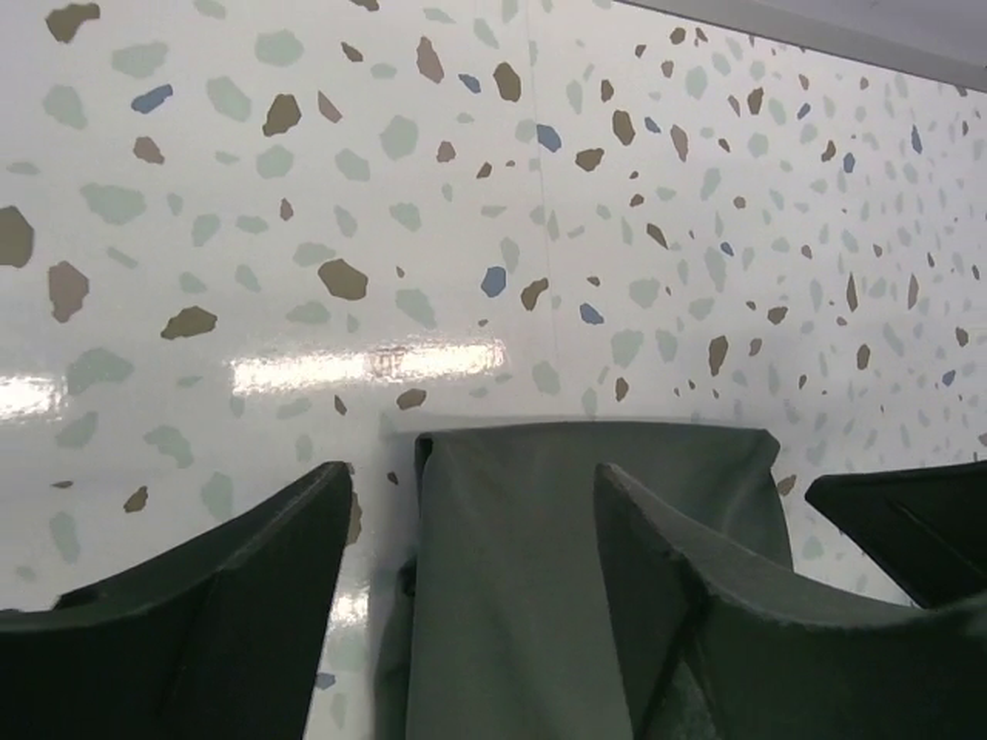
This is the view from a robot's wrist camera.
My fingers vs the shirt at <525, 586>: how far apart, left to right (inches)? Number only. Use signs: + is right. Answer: 0.7
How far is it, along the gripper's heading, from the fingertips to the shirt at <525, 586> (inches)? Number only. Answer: 1.4
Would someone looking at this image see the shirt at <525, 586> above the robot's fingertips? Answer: no
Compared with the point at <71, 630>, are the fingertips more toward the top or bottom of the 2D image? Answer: top
